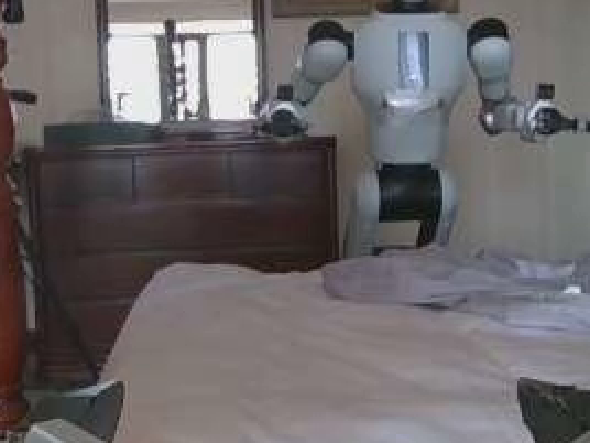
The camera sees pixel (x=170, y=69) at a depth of 11.8 ft.
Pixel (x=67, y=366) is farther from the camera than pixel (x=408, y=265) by 5.8 ft.
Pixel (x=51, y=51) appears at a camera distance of 11.6 ft.
